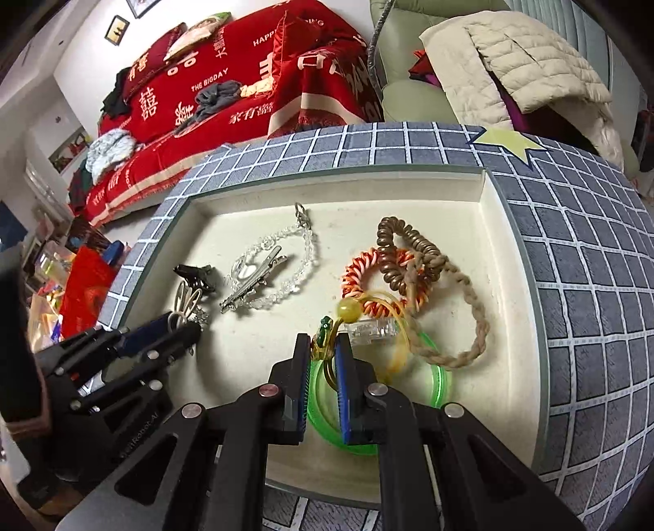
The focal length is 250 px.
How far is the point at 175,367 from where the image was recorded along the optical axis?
0.543 feet

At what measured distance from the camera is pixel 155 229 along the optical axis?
29.1 cm

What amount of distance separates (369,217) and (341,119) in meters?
0.693

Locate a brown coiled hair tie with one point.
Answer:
[405,249]

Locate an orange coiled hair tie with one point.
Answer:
[364,278]

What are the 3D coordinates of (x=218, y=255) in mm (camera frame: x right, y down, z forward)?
(-94, -22, 219)

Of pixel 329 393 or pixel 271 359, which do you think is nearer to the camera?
pixel 329 393

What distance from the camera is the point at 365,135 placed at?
27.4 centimetres

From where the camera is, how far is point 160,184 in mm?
1101

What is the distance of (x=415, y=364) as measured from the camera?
12.6cm

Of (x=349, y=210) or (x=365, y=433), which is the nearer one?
(x=365, y=433)

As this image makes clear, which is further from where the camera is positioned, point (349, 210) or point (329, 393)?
point (349, 210)

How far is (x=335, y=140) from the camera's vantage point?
0.928 feet

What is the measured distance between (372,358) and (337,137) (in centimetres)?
27.2

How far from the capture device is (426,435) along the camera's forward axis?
6.0cm

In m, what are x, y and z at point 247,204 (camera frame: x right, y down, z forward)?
(-0.072, -0.075, 0.234)

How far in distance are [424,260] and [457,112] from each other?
0.467 meters

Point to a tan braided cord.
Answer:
[470,323]

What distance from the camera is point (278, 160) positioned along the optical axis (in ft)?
0.963

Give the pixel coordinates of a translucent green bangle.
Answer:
[444, 382]

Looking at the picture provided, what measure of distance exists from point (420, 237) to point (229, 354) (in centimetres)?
15.1
